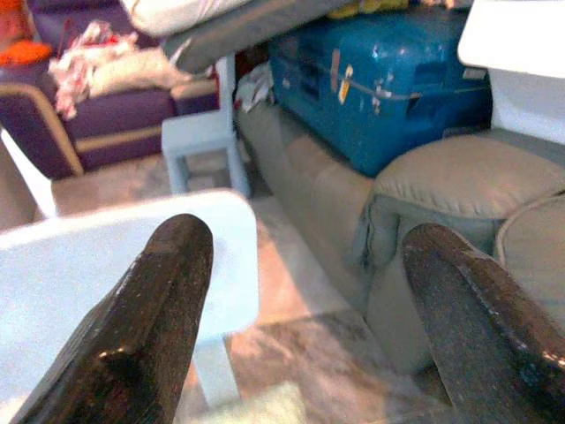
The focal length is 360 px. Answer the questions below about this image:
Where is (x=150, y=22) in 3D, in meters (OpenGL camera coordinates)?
(-0.272, 0.375, -0.708)

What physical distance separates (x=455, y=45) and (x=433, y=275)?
63.2cm

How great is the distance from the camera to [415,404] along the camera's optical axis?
2.693 ft

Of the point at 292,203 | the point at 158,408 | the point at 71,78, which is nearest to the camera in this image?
the point at 158,408

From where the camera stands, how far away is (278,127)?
1043 millimetres

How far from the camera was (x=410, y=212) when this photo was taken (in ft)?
1.815

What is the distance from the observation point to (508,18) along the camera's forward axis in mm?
505

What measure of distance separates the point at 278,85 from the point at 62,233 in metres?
0.820

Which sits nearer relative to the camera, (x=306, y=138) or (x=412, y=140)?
(x=412, y=140)

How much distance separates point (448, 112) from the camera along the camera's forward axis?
0.645 metres

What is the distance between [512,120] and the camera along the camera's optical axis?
597 millimetres

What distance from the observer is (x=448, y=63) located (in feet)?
1.948

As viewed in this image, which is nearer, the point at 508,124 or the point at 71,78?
the point at 508,124

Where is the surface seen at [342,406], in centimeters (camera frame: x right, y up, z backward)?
(13.0, -45.6, -83.0)

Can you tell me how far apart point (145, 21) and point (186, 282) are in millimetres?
787

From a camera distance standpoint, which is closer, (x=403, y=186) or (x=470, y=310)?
(x=470, y=310)

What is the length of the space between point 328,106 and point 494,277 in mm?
763

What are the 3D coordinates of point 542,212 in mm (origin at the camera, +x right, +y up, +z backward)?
(306, -2, -427)

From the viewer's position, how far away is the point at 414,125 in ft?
2.101

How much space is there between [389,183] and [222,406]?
1.384 ft

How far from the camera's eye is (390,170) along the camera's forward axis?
0.598 metres

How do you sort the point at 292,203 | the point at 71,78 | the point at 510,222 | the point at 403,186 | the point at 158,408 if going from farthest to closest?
the point at 71,78, the point at 292,203, the point at 403,186, the point at 510,222, the point at 158,408

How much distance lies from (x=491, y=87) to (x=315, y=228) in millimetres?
464
